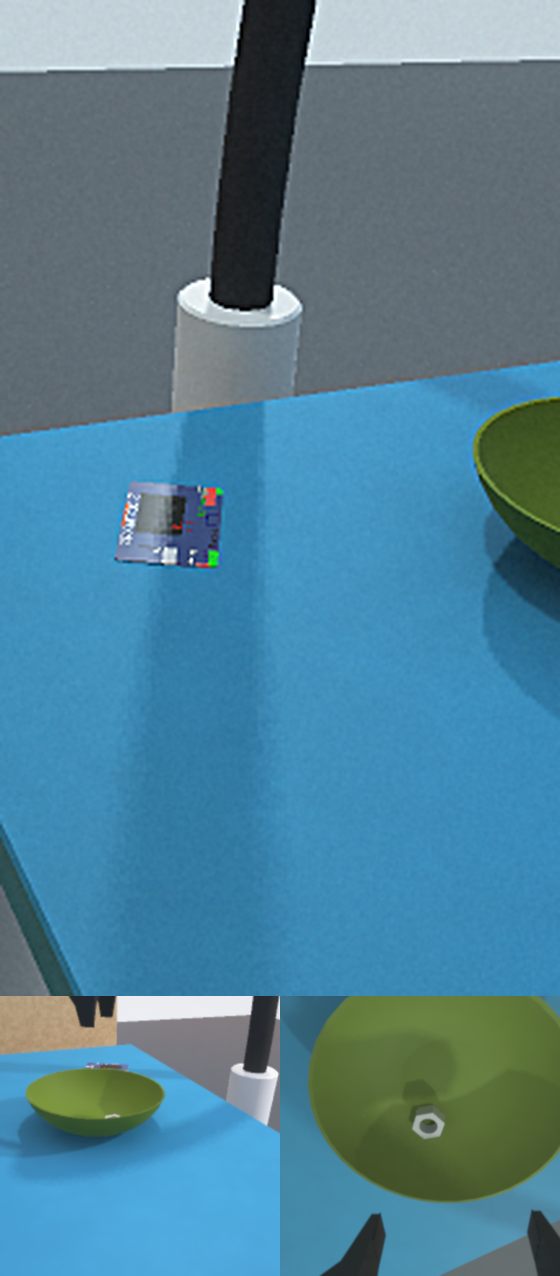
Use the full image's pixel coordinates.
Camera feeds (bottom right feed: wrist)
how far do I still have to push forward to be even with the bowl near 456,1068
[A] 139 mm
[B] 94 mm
A
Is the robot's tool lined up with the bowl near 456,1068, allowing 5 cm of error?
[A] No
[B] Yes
B
